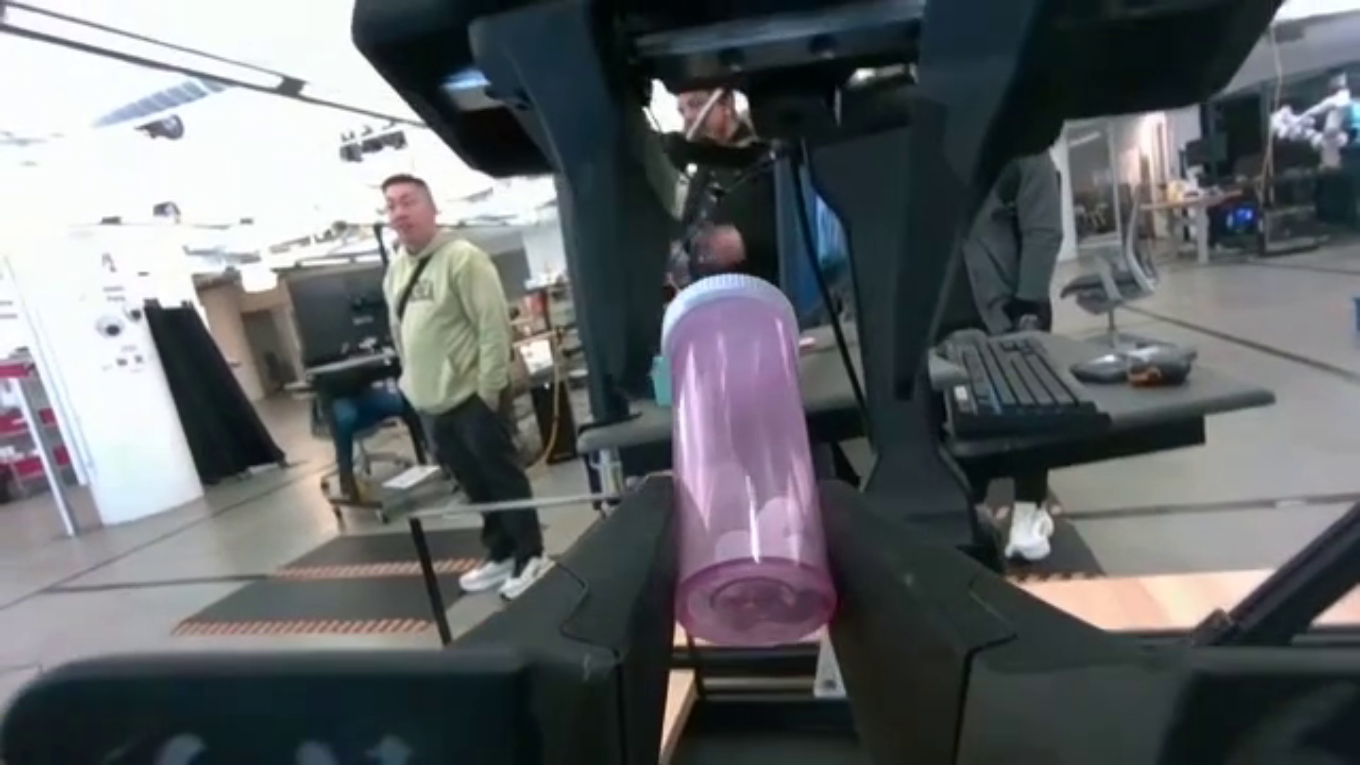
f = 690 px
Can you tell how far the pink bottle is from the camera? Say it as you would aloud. one hundred two millimetres
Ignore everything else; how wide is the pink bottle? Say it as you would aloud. twenty-one millimetres
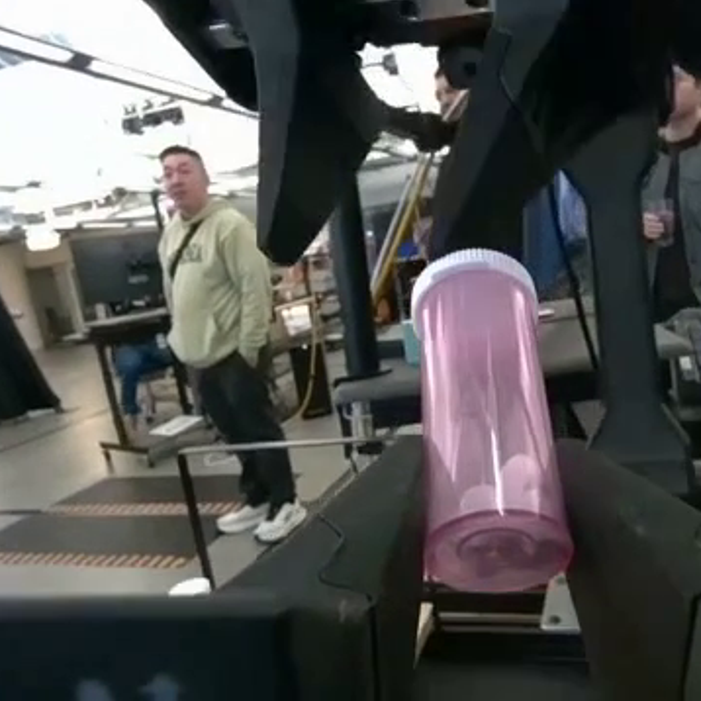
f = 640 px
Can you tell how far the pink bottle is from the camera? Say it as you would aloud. ninety-eight millimetres
